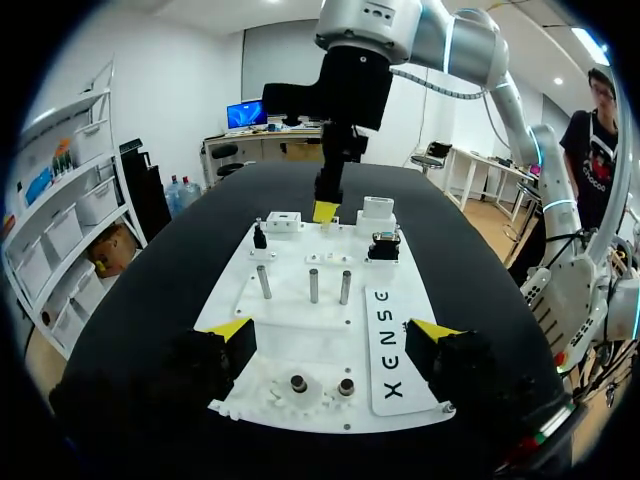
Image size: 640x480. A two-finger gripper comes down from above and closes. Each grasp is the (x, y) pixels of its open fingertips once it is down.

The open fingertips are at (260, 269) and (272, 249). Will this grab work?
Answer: No

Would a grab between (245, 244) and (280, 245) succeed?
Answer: Yes

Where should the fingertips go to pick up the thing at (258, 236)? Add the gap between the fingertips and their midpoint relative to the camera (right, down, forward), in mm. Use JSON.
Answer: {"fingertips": [[247, 248], [274, 244]], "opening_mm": 37, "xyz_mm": [-93, 3, 274]}

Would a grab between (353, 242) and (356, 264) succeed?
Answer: No

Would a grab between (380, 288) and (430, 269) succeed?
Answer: No

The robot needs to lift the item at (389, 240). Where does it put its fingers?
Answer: [[352, 257], [405, 249]]

